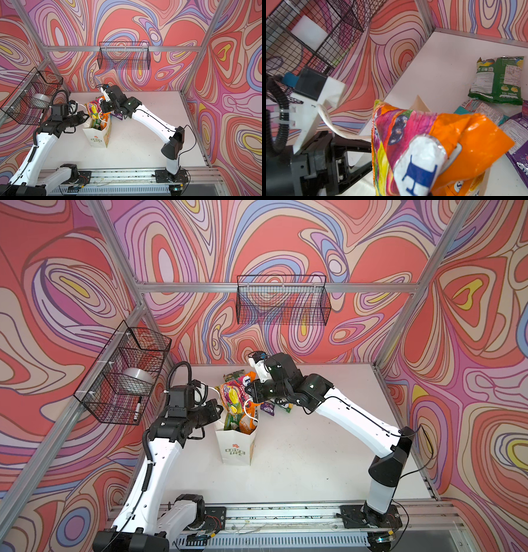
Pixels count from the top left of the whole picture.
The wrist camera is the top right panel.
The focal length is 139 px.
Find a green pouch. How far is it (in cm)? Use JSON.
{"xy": [497, 81], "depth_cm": 39.7}
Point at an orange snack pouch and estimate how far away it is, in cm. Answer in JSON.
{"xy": [460, 148], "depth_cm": 6.9}
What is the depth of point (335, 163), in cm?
17.5
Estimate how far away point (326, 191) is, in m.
0.175
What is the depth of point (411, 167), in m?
0.068
